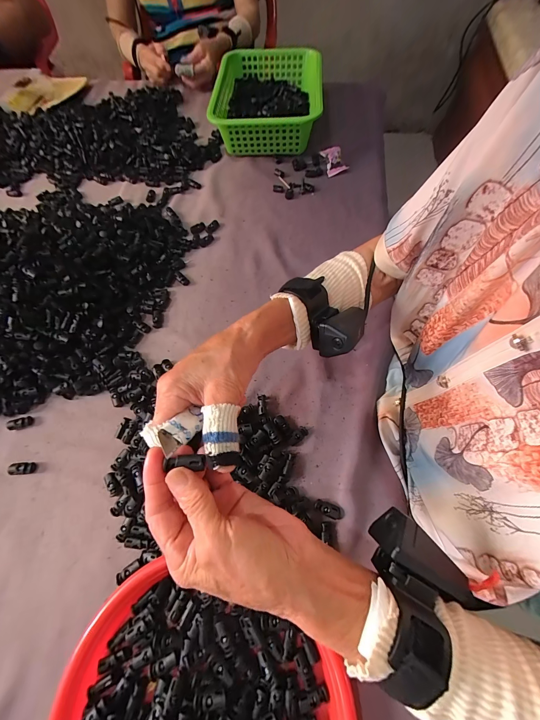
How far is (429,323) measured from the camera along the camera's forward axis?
278mm

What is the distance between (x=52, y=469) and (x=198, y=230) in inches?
16.94

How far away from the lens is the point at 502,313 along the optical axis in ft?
0.655

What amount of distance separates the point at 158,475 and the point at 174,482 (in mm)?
12

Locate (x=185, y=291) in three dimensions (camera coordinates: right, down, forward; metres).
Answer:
(-0.139, -0.113, 0.463)

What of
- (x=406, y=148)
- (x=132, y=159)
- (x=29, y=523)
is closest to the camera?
(x=29, y=523)

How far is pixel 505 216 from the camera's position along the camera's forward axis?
191 millimetres

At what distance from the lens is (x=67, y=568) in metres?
0.309

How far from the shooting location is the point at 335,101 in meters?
0.723

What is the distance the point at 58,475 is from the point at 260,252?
1.437 feet

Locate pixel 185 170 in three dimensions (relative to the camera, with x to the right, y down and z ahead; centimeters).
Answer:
(-17.3, -39.1, 57.9)

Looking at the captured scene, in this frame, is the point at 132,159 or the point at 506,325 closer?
the point at 506,325

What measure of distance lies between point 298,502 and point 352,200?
552mm

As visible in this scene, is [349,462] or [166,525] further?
[349,462]

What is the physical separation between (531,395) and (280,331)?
7.47 inches

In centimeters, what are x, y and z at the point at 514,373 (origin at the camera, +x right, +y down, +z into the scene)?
(17.3, 1.0, 19.9)

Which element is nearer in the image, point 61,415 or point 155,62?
point 61,415

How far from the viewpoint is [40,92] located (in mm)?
703

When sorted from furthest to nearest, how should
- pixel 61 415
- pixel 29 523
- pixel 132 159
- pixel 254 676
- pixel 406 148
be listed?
pixel 406 148 → pixel 132 159 → pixel 61 415 → pixel 29 523 → pixel 254 676

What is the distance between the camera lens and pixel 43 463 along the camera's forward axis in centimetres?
35.5

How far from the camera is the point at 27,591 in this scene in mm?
301

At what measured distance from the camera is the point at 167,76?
714mm

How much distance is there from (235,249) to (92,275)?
230 millimetres
